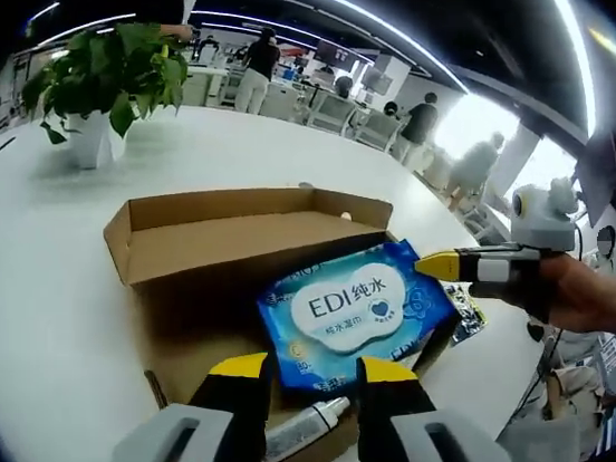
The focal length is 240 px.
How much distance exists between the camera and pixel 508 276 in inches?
5.98

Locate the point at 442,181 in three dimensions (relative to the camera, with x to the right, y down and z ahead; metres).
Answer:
(2.439, -0.942, 3.726)

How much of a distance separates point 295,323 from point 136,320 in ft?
0.535

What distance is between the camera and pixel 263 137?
2.203 ft

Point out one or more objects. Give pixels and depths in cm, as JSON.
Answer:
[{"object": "glossy blue wet-wipe pack", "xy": [357, 313], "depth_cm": 19.0}, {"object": "open cardboard shoe box", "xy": [239, 234], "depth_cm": 23.8}, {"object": "slim white tube", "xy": [306, 424], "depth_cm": 13.9}]

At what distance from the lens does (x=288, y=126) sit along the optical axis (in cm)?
86.8

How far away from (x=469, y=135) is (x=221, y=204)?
511.7 cm

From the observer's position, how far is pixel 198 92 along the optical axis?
2272 millimetres

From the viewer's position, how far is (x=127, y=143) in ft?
1.363

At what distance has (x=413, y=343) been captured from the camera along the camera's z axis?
17.4cm

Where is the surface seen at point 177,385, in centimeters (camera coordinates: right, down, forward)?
(-11.5, 13.1, 14.8)

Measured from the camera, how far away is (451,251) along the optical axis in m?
0.198

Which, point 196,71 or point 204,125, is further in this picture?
point 196,71

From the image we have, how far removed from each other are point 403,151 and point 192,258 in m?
3.479

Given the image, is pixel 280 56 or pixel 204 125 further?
pixel 280 56

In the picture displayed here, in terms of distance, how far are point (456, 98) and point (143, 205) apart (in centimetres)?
569.0

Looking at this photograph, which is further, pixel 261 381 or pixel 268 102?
pixel 268 102

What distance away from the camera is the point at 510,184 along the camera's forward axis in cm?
296.1
